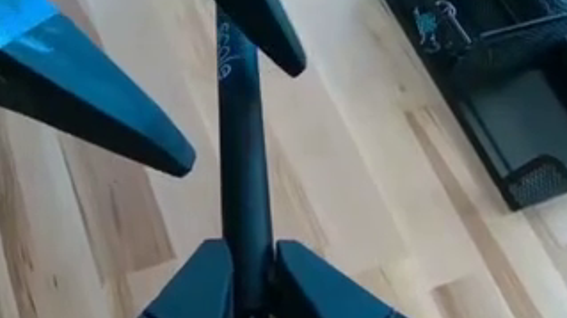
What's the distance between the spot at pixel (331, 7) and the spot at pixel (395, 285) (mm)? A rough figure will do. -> The 3D distance between the spot at pixel (331, 7) and the spot at pixel (395, 285) comes to 203 mm.
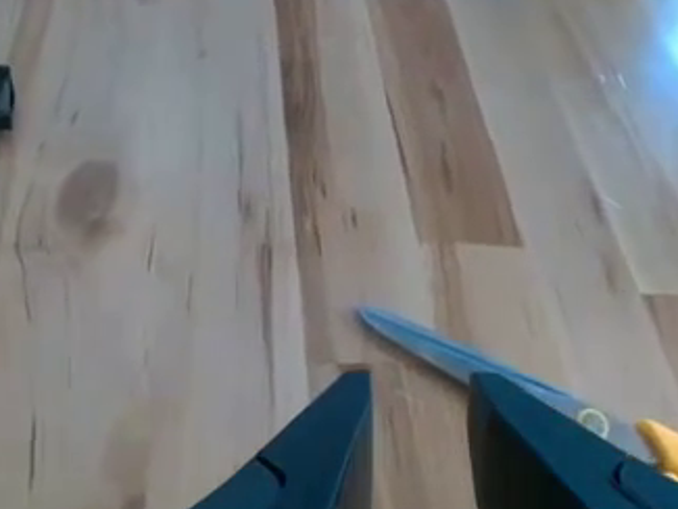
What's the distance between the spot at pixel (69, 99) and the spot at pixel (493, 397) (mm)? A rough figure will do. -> The 3D distance between the spot at pixel (69, 99) and the spot at pixel (493, 397) comes to 202 mm.
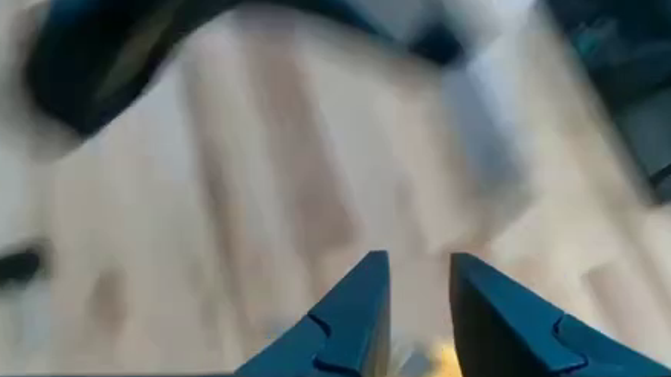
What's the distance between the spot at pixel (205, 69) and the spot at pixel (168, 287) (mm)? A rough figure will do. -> The 3D distance between the spot at pixel (205, 69) and the spot at pixel (168, 287) comes to 157 mm.
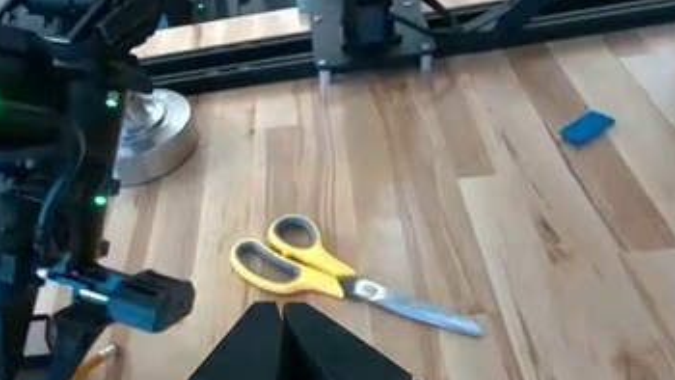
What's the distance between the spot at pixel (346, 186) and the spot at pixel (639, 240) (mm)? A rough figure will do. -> The 3D distance between the spot at pixel (346, 186) and the spot at pixel (639, 240) comes to 224 mm.
